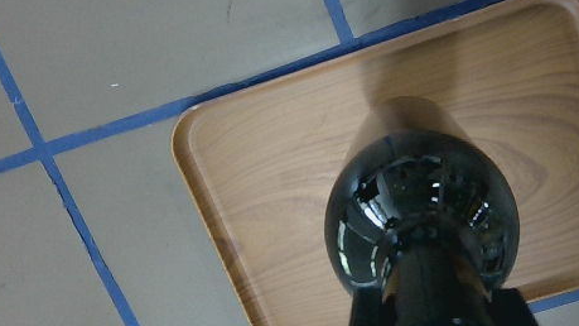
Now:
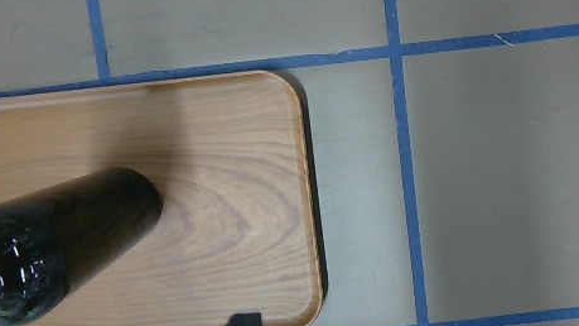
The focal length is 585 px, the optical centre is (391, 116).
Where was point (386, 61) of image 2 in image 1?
out of view
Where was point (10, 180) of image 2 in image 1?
[271, 178]
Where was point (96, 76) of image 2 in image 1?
[337, 41]
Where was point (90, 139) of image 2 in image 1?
[349, 115]
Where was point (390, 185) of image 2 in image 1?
out of view
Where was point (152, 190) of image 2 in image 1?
hidden
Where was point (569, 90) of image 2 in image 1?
out of view
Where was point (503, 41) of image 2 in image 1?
out of view
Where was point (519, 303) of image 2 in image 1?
out of view
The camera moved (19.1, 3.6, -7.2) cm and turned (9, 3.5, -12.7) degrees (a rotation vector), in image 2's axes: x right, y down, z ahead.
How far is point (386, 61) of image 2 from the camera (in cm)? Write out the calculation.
Same point in image 1: out of view, so can't triangulate
Depth ≈ 48.8 cm
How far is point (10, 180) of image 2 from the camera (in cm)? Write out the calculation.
Same point in image 1: (271, 178)
Lens distortion: small
Without the rotation = (271, 178) rotated by (-9, -3.5, 12.7) degrees = (208, 241)
Disparity in x = 208 − 10 = 198 px
Pixels from centre = 208 − 391 = -183 px
Depth = (focal length × move right − pixels from centre × move ahead) ÷ disparity = (585 × 19.1 − (-183) × (-7.2)) ÷ 198 = (11173.5 − 1317.6) ÷ 198 = 9855.9 ÷ 198 = 49.8 cm
